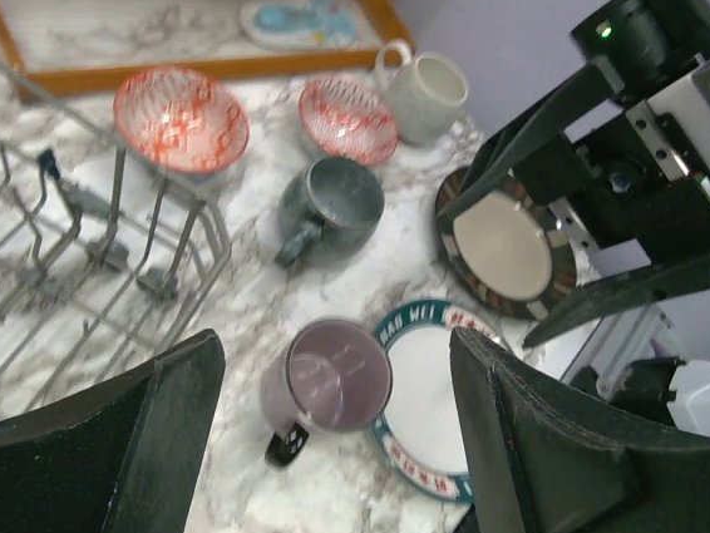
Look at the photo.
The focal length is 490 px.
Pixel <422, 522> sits 43.9 cm from the camera.
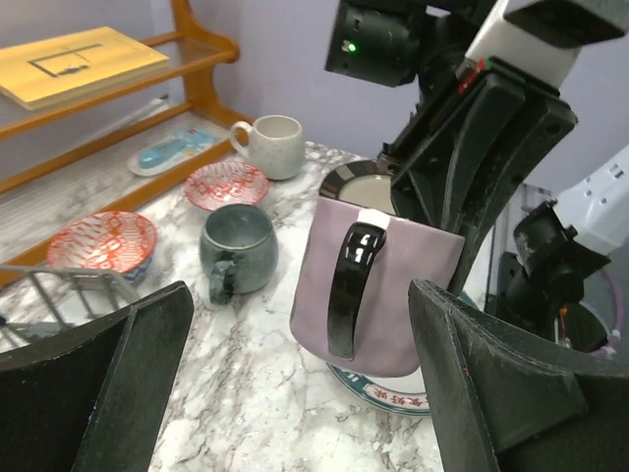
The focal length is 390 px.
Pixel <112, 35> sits 60.8 cm from the camera.
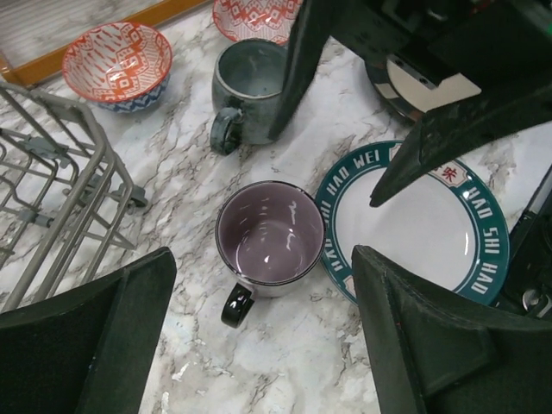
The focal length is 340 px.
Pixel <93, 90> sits 39.1 cm from the camera.
